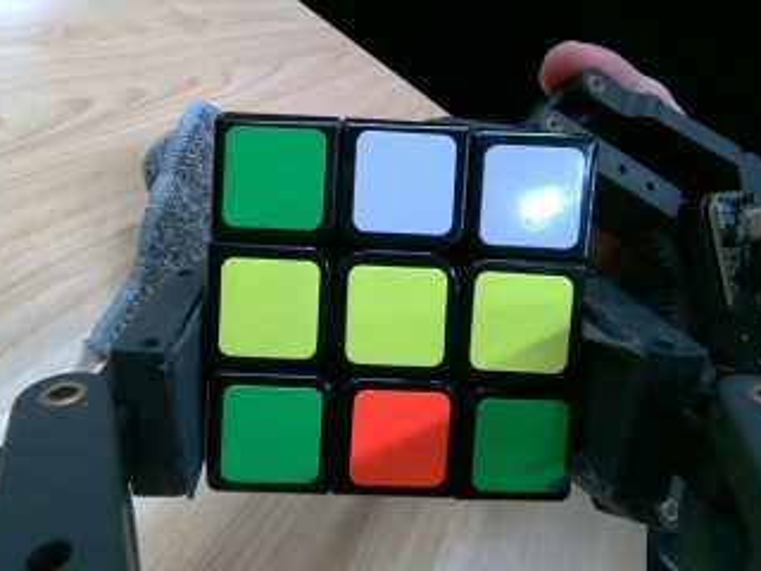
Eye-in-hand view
The colour-tiled puzzle cube @ (398, 255) sits, compared with the grey fuzzy cloth @ (172, 241), to the right in the photo.
Pushing the grey fuzzy cloth @ (172, 241) to the colour-tiled puzzle cube @ (398, 255) moves it, in depth from the camera, closer
